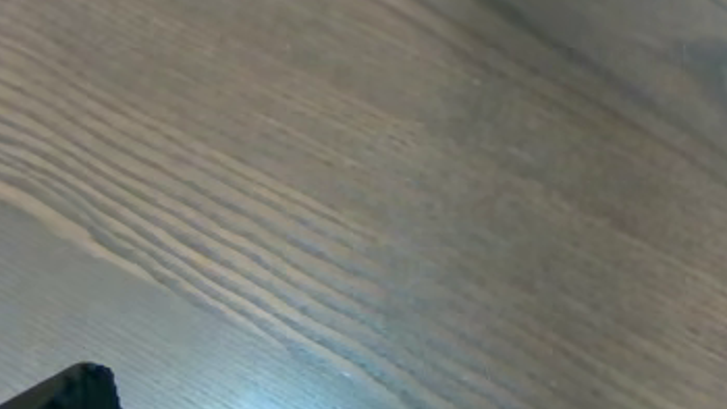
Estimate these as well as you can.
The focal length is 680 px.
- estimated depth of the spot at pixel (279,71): 39.8 cm
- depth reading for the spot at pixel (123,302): 39.1 cm
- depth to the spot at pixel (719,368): 36.7 cm
